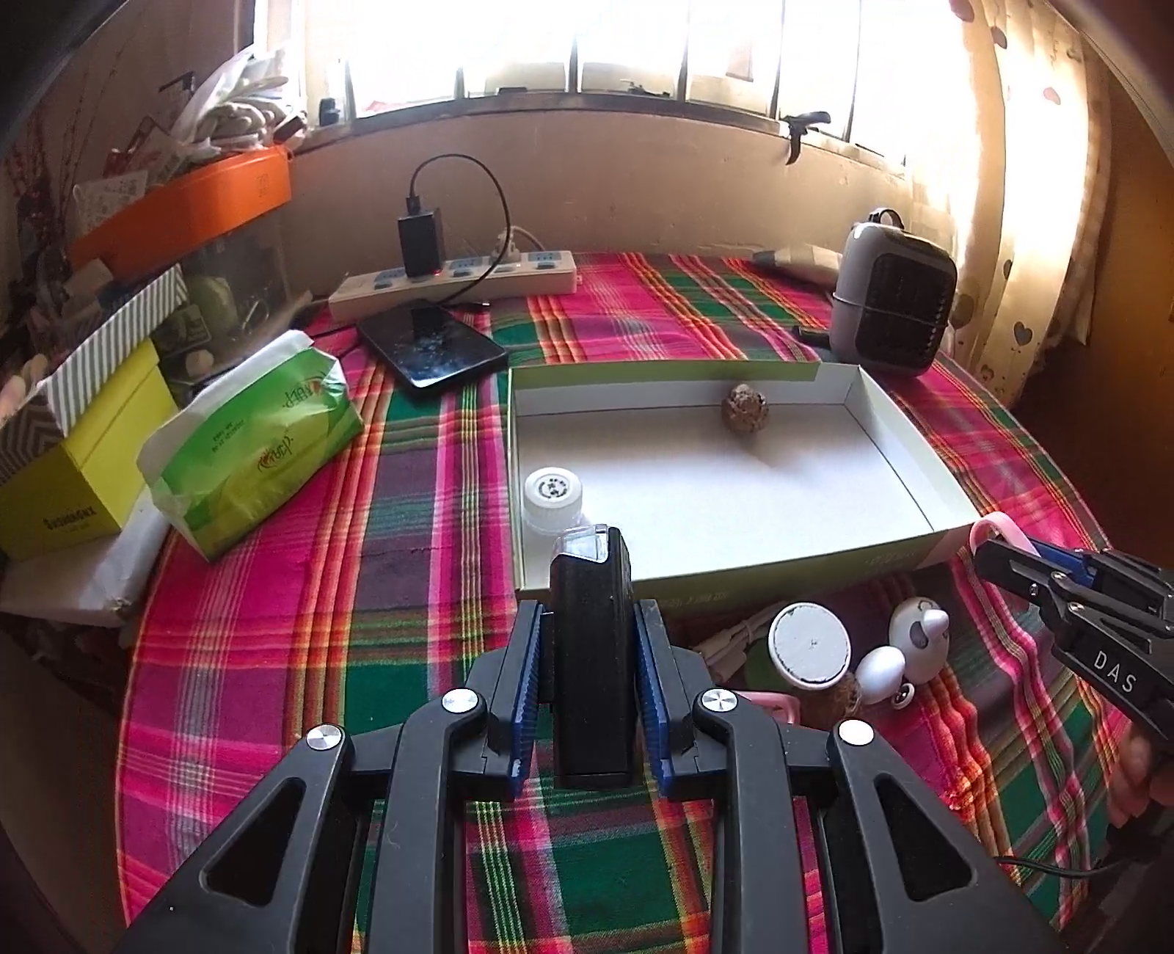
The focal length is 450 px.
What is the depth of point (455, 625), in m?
0.18
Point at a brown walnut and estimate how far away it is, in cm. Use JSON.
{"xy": [745, 409], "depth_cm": 24.7}
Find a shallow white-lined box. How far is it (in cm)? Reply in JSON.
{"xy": [734, 492], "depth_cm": 23.1}
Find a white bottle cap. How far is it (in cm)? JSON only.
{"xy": [552, 497], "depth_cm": 19.9}
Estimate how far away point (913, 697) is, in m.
0.15
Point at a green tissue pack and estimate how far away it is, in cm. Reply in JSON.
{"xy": [250, 456], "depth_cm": 19.8}
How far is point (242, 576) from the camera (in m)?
0.19
